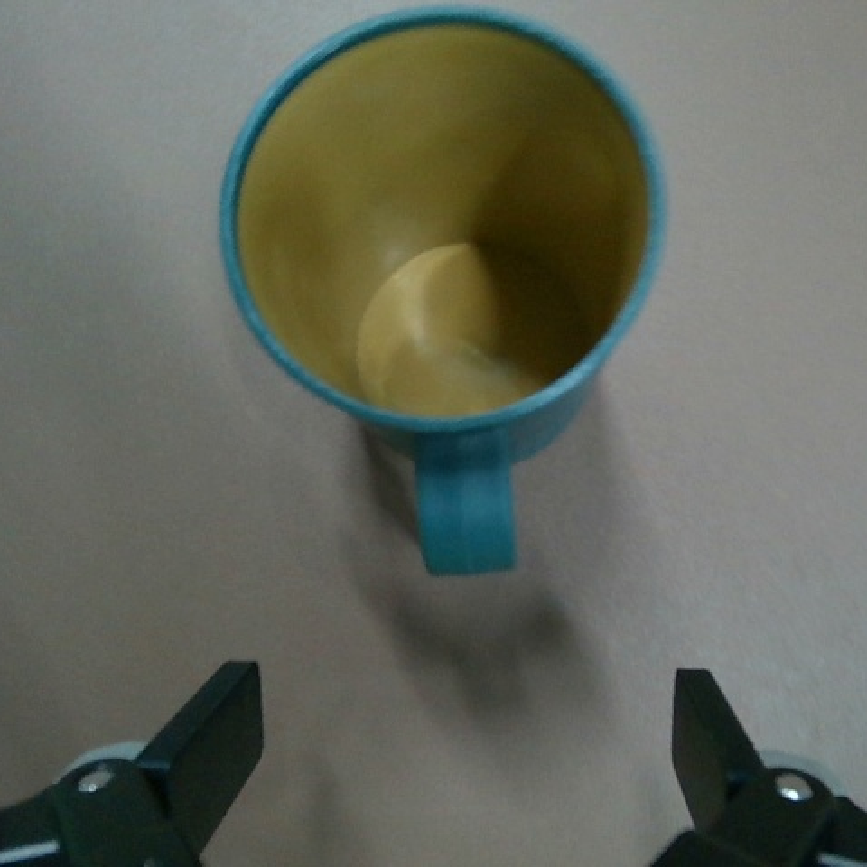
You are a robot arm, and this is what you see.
the cup @ [441, 215] forward separation from fingertips along the gripper's axis: 0.05 m
wrist-cam fingertip alignment to the cup @ [441, 215]: left 0.01 m, up 0.12 m
